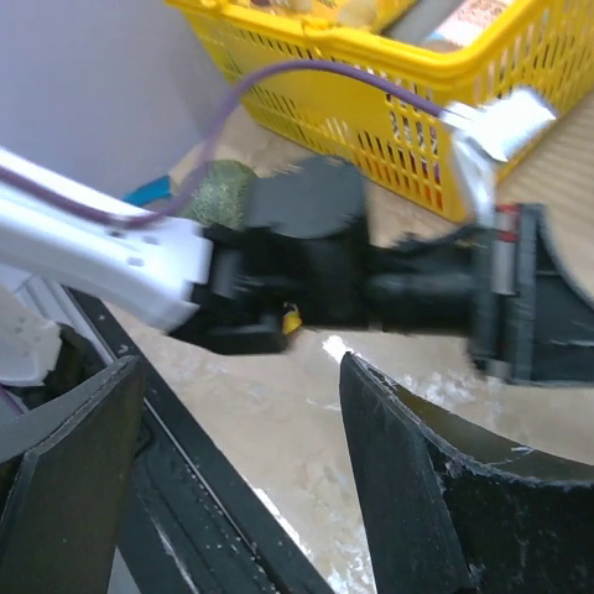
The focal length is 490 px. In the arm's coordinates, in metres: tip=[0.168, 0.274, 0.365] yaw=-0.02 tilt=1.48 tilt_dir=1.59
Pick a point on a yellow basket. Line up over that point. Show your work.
Yellow basket: at (551, 46)
Spot straight below the gripper: (400, 534)
Gap right in the image ≈ 0.211 m
Gap up in the image ≈ 0.347 m
Image right, in the arm's axes = (cos(yaw), sin(yaw)) = (cos(-0.02), sin(-0.02)) = (1.000, -0.020)
Image up, in the arm's axes = (-sin(yaw), cos(yaw)) = (0.020, 1.000)
Move = gap right × image right + gap up × image up = 0.211 × (1.000, -0.020) + 0.347 × (0.020, 1.000) = (0.218, 0.343) m
Goal = tip + move = (0.168, 0.274) + (0.218, 0.343) = (0.386, 0.617) m
Length of the move = √(0.218² + 0.343²) = 0.406 m
Lined up before moving (within 0.02 m)? 0.406 ≥ 0.02, so no
